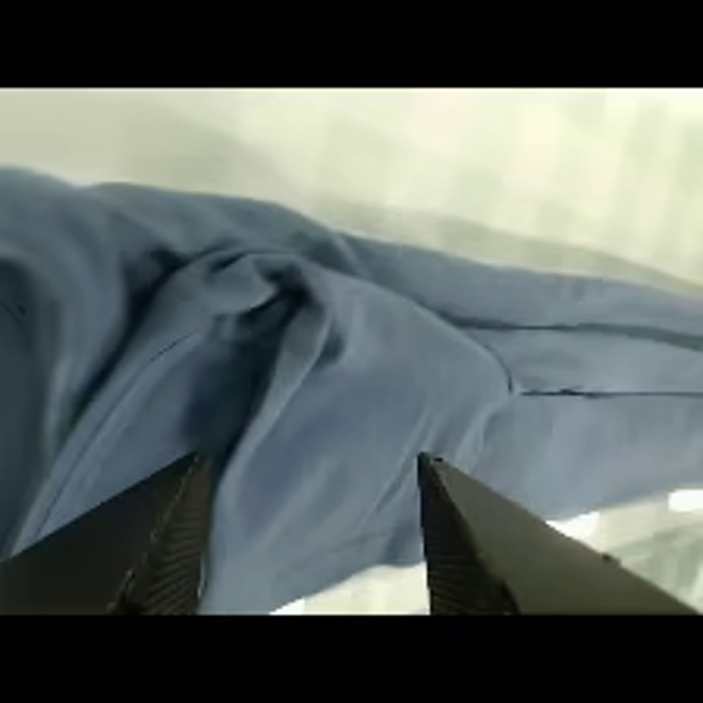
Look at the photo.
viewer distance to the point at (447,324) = 0.33m
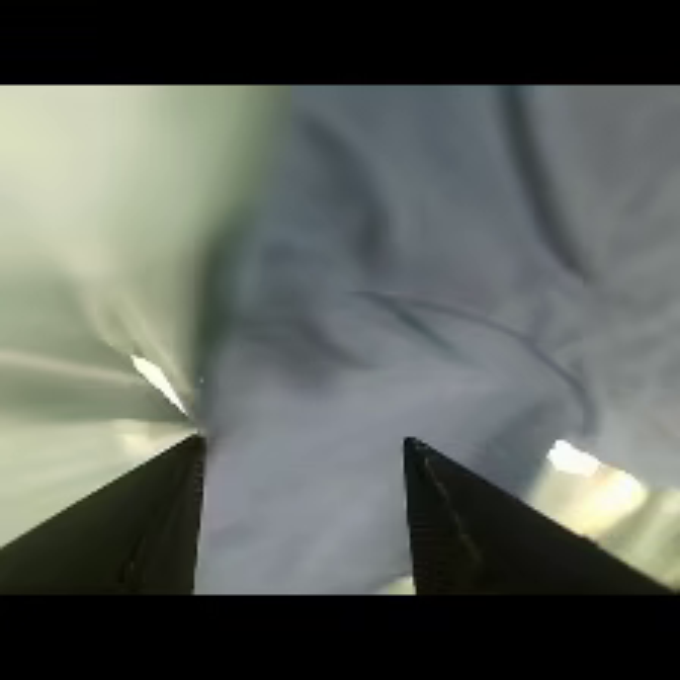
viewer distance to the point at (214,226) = 0.15m
